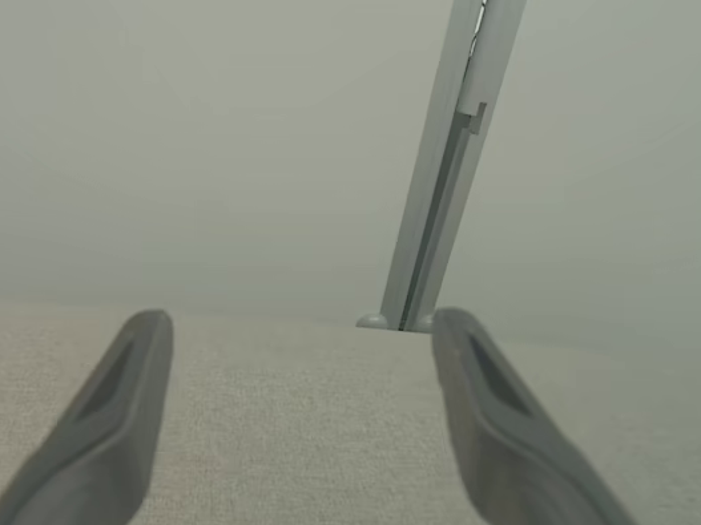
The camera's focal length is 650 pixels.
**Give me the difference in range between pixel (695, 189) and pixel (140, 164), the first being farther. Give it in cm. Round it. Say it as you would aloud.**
twelve centimetres

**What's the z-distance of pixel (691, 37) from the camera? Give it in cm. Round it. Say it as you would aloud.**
sixty-nine centimetres

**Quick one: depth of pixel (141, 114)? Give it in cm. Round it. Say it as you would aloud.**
sixty-three centimetres

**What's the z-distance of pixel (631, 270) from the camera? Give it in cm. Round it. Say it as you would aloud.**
eighty-one centimetres

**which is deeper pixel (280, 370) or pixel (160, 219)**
pixel (160, 219)

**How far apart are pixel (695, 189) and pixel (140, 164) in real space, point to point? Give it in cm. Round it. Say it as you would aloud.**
sixty-two centimetres

